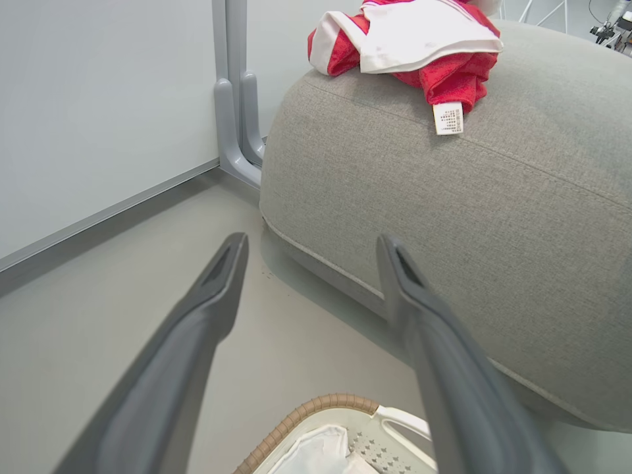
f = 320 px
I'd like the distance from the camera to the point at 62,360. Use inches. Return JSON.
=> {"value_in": 13.8}
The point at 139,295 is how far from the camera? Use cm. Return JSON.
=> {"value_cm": 44.2}
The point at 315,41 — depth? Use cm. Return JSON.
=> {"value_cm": 35.7}
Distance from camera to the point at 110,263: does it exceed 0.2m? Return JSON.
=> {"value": true}
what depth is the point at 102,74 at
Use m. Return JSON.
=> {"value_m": 0.427}
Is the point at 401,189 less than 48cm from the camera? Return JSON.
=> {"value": true}
